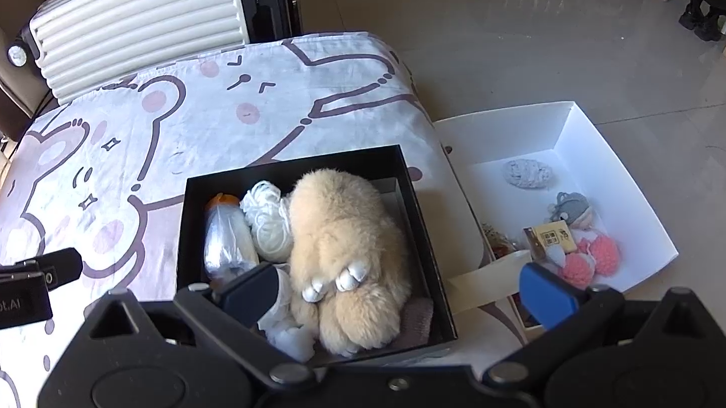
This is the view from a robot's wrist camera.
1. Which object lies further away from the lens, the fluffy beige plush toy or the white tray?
white tray
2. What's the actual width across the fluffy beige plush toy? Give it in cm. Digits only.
9.0
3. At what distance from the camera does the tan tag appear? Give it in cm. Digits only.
51.7
